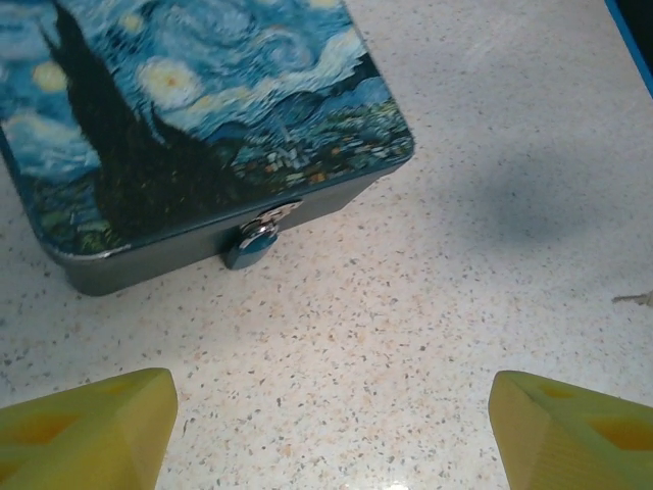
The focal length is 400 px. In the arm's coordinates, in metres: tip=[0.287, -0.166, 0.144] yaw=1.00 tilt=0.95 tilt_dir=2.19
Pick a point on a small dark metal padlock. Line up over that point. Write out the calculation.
Small dark metal padlock: pixel (257, 237)
Spot straight below the gripper: (216, 398)
Offset right in the picture ≈ 0.005 m
Offset up in the picture ≈ 0.074 m
Picture right, in the arm's axes = (cos(yaw), sin(yaw)) = (cos(1.00), sin(1.00)) = (0.540, 0.841)
Picture up, in the arm's axes = (-sin(yaw), cos(yaw)) = (-0.841, 0.540)
Move = offset right × picture right + offset up × picture up = 0.005 × (0.540, 0.841) + 0.074 × (-0.841, 0.540) = (-0.060, 0.044) m
Target = tip + move = (0.287, -0.166) + (-0.060, 0.044) = (0.227, -0.122) m
Length of the move = √((-0.060)² + 0.044²) = 0.074 m
Lined up before the move (within 0.02 m)? 0.074 ≥ 0.02, so no
